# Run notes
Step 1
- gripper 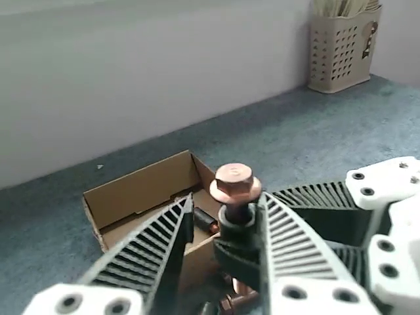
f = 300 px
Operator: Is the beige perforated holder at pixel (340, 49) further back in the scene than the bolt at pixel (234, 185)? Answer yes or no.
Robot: Yes
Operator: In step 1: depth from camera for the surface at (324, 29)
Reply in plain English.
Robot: The range from the camera to the surface at (324, 29) is 0.607 m.
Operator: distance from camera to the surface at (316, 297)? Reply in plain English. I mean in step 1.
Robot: The range from the camera to the surface at (316, 297) is 0.069 m.
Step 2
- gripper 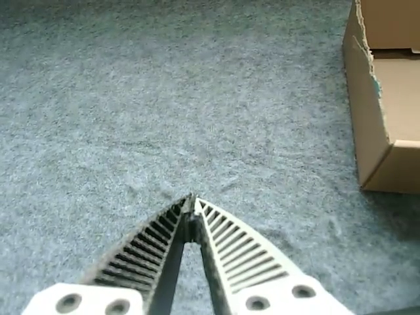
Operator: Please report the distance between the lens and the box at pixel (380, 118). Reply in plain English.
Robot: From the lens, the box at pixel (380, 118) is about 0.160 m away.
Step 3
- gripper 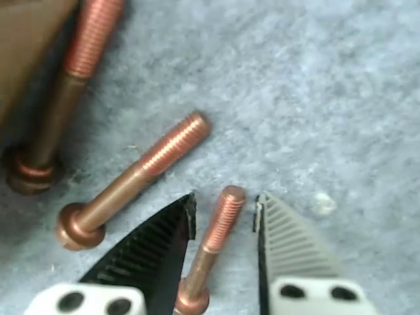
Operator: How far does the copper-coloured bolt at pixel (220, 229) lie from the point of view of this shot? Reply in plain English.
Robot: The copper-coloured bolt at pixel (220, 229) has a depth from the camera of 0.119 m.
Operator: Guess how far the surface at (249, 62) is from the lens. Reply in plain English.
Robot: The depth at the surface at (249, 62) is 0.091 m.
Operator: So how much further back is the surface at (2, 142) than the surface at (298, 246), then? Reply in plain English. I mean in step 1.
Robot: Behind the surface at (298, 246), at a greater camera distance, sits the surface at (2, 142), by 0.351 m.
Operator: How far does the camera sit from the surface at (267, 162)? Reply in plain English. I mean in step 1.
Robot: The distance from the camera to the surface at (267, 162) is 0.464 m.
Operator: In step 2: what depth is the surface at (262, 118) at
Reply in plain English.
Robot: The estimated depth of the surface at (262, 118) from the camera is 0.235 m.
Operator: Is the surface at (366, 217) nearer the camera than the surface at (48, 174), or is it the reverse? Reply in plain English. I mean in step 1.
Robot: When the surface at (366, 217) and the surface at (48, 174) are compared by distance to the camera, the closer is the surface at (366, 217).
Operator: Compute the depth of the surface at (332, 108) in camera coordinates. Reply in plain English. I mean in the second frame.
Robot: The estimated depth of the surface at (332, 108) from the camera is 0.231 m.
